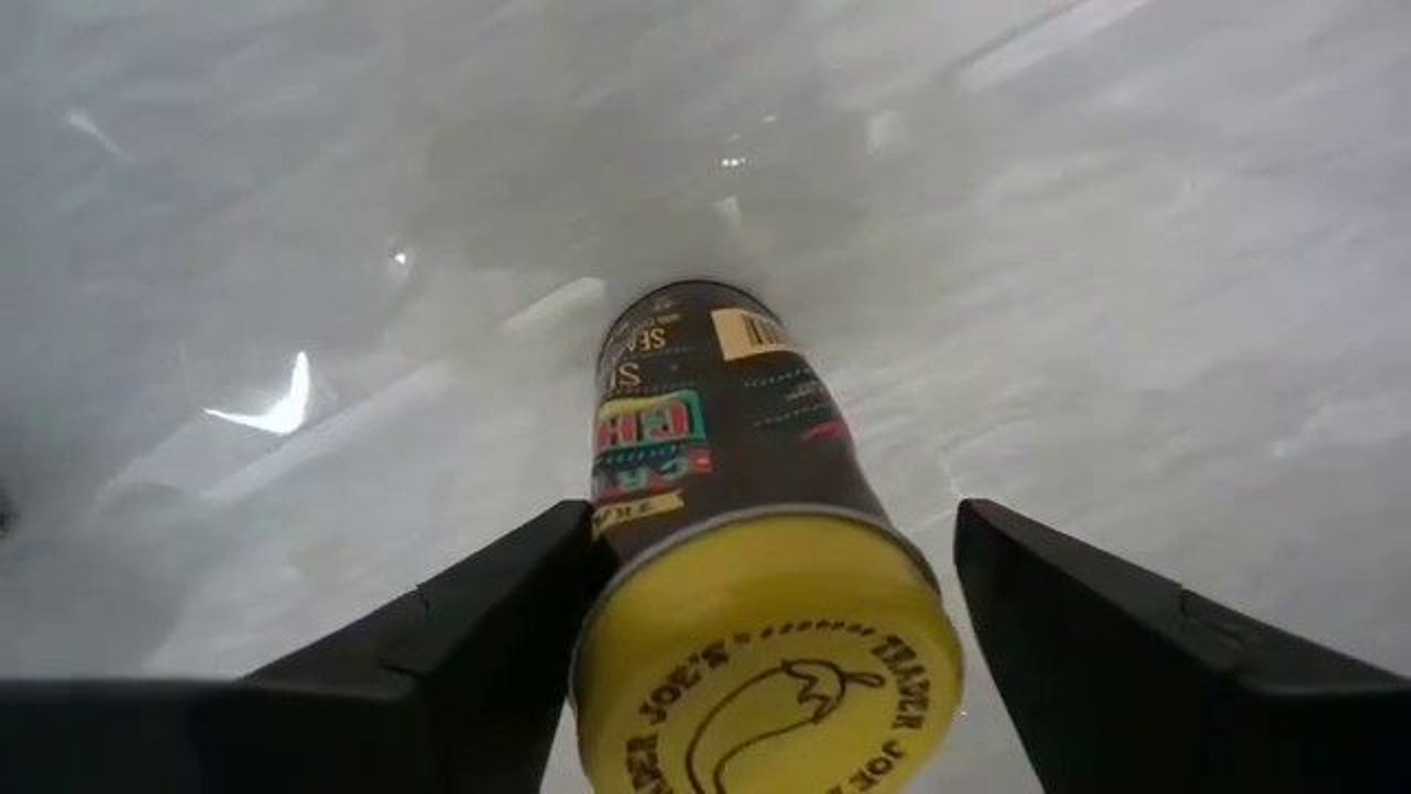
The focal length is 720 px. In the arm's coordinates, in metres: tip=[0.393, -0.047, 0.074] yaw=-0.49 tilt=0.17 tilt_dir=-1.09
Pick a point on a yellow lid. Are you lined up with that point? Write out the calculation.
Yellow lid: at (759, 660)
Spot straight below the gripper: (777, 528)
Offset right in the picture ≈ -0.009 m
Offset up in the picture ≈ 0.002 m
Picture right, in the arm's axes = (cos(yaw), sin(yaw)) = (cos(-0.49), sin(-0.49)) = (0.882, -0.471)
Picture up, in the arm's axes = (-sin(yaw), cos(yaw)) = (0.471, 0.882)
Move = offset right × picture right + offset up × picture up = -0.009 × (0.882, -0.471) + 0.002 × (0.471, 0.882) = (-0.007, 0.006) m
New position = tip + move = (0.393, -0.047) + (-0.007, 0.006) = (0.386, -0.041) m
Length of the move = √((-0.007)² + 0.006²) = 0.009 m
Lined up (within 0.02 m)? 0.009 < 0.02, so yes
